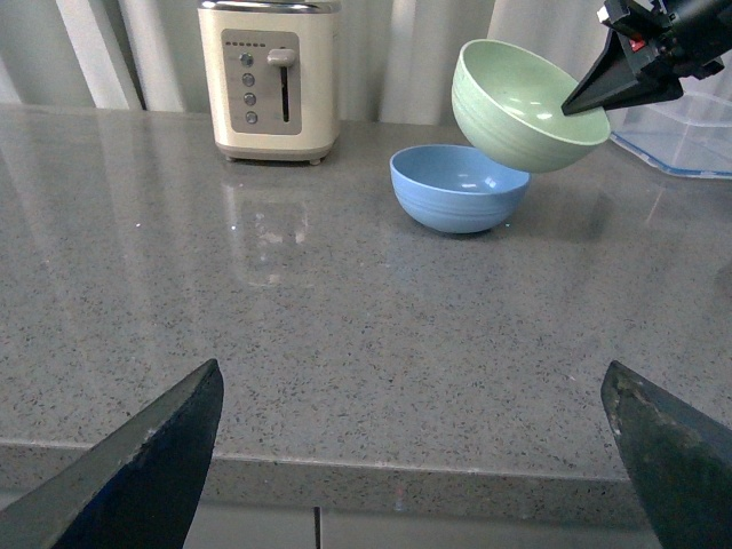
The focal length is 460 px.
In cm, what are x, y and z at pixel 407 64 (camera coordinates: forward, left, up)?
(73.6, -6.8, 35.1)

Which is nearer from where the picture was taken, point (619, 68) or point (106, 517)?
point (106, 517)

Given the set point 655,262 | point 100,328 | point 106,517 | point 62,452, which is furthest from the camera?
point 655,262

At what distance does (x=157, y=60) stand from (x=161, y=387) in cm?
68.5

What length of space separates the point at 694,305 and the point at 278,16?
475 millimetres

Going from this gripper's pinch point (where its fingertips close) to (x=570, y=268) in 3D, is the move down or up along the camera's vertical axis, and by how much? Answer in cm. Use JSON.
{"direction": "up", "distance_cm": 3.3}

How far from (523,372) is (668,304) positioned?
0.530 feet

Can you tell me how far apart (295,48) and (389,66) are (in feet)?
0.964

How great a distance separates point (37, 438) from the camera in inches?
8.93

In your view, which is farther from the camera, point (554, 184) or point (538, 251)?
point (554, 184)

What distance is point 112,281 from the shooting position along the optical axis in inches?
13.79

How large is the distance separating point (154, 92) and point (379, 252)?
0.606m

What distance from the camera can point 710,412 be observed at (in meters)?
0.259

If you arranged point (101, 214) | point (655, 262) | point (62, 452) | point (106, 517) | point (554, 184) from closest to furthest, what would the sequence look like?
1. point (106, 517)
2. point (62, 452)
3. point (655, 262)
4. point (101, 214)
5. point (554, 184)

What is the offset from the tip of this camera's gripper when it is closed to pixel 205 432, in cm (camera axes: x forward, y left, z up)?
(-1.2, 4.1, -0.9)

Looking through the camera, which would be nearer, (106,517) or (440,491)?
(106,517)

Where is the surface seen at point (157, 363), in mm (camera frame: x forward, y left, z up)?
(276, 126, -50)

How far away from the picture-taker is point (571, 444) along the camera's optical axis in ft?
0.777

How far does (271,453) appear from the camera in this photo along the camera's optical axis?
0.227 metres

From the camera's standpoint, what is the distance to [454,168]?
1.614 feet

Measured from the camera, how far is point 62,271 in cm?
36.1

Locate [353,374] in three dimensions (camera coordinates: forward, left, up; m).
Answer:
(0.274, 0.007, -0.056)

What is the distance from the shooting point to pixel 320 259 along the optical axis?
39.1cm

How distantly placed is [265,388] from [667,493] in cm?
21.3

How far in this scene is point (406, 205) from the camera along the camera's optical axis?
0.423 meters

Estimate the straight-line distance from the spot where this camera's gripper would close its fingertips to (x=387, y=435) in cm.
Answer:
14.8

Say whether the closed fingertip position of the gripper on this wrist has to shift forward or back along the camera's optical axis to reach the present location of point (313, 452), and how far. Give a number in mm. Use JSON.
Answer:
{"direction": "forward", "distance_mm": 126}
